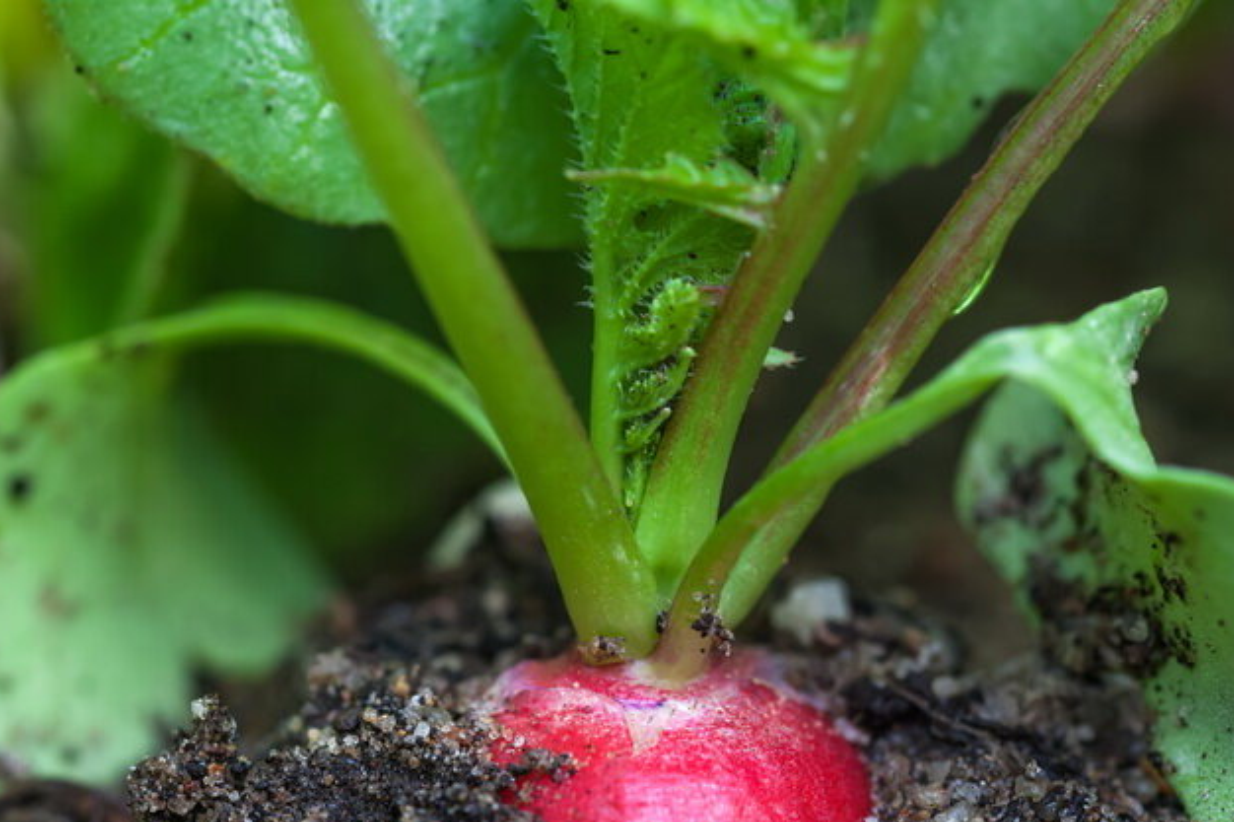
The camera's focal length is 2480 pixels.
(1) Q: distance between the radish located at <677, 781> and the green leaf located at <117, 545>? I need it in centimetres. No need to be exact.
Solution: 7
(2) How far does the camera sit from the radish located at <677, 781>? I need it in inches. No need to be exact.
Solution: 6
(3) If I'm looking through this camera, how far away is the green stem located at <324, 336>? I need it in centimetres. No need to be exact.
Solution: 19
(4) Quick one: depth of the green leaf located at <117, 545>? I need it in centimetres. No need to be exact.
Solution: 21
